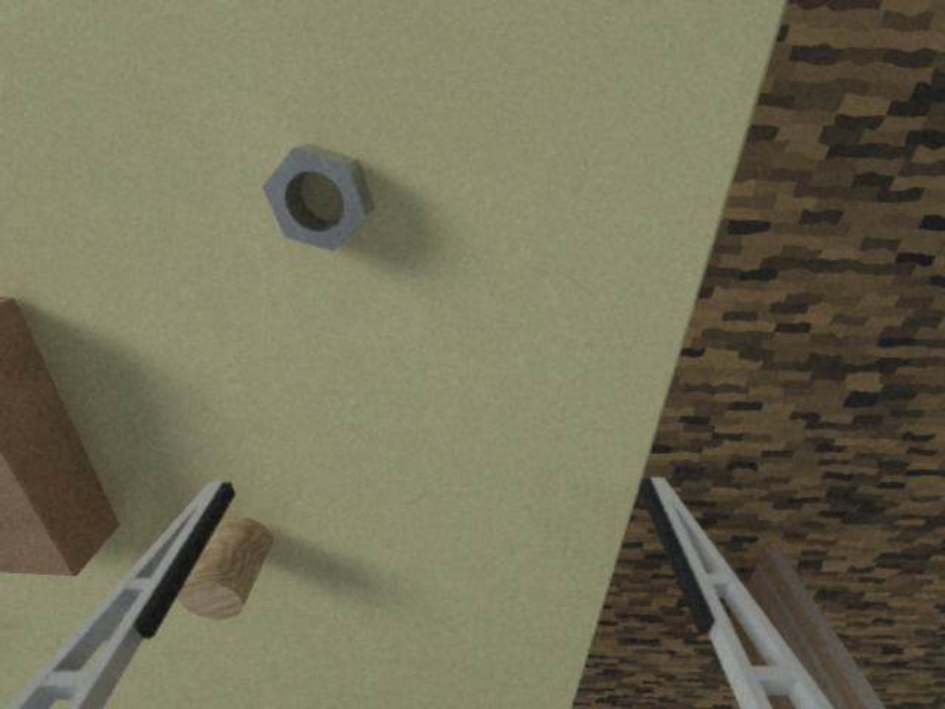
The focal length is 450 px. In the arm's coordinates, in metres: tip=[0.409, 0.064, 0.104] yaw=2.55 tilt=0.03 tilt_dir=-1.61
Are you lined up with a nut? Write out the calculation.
Nut: pixel (294, 203)
Going straight down, the gripper lands at: (449, 370)
Gap right in the picture ~ -0.044 m
Gap up in the picture ~ 0.063 m
Picture right, in the arm's axes = (cos(yaw), sin(yaw)) = (cos(2.55), sin(2.55)) = (-0.830, 0.558)
Picture up, in the arm's axes = (-sin(yaw), cos(yaw)) = (-0.558, -0.830)
Move = gap right * picture right + gap up * picture up = -0.044 * (-0.830, 0.558) + 0.063 * (-0.558, -0.830) = (0.001, -0.077) m
New position = tip + move = (0.409, 0.064) + (0.001, -0.077) = (0.410, -0.013) m
Distance to move = sqrt(0.001**2 + (-0.077)**2) = 0.077 m
Lined up (within 0.02 m)? 0.077 >= 0.02, so no
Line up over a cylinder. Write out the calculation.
Cylinder: pixel (226, 569)
Going straight down, the gripper lands at: (449, 370)
Gap right in the picture ~ -0.097 m
Gap up in the picture ~ -0.083 m
Picture right, in the arm's axes = (cos(yaw), sin(yaw)) = (cos(2.55), sin(2.55)) = (-0.830, 0.558)
Picture up, in the arm's axes = (-sin(yaw), cos(yaw)) = (-0.558, -0.830)
Move = gap right * picture right + gap up * picture up = -0.097 * (-0.830, 0.558) + (-0.083) * (-0.558, -0.830) = (0.127, 0.015) m
New position = tip + move = (0.409, 0.064) + (0.127, 0.015) = (0.536, 0.079) m
Distance to move = sqrt(0.127**2 + 0.015**2) = 0.128 m
Already lined up (within 0.02 m)? 0.128 >= 0.02, so no
